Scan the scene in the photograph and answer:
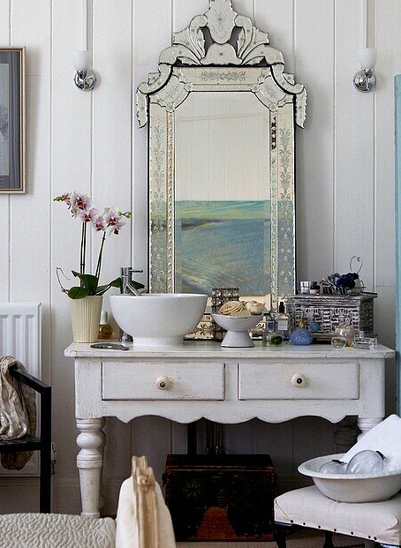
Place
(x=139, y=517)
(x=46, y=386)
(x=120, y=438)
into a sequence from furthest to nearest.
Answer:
1. (x=120, y=438)
2. (x=46, y=386)
3. (x=139, y=517)

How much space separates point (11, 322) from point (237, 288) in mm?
963

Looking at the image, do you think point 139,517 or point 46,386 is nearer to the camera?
point 139,517

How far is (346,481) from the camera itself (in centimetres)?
318

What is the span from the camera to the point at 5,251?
3.94m

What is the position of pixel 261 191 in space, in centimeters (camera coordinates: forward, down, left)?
(385, -35, -26)

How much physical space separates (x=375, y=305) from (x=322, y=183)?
1.89 feet

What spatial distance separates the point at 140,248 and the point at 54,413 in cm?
80

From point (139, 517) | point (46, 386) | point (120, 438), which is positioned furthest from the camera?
point (120, 438)

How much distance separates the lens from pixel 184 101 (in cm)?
385

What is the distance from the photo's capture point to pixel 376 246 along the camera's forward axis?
3932 mm

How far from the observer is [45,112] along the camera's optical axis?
3918 mm

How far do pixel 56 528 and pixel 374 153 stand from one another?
256 centimetres

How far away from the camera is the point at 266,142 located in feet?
12.6

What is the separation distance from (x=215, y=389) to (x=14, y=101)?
1519mm

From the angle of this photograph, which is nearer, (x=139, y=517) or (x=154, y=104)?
(x=139, y=517)

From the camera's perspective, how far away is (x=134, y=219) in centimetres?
392

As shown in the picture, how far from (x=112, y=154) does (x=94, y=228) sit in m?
0.33

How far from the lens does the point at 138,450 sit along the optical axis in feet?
13.1

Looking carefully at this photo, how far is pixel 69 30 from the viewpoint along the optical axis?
12.8ft

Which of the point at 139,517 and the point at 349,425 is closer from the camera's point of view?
the point at 139,517

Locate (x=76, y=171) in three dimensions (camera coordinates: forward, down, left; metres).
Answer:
(3.93, -0.44, 0.54)

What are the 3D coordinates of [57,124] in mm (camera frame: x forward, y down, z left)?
(3921, -648, 620)
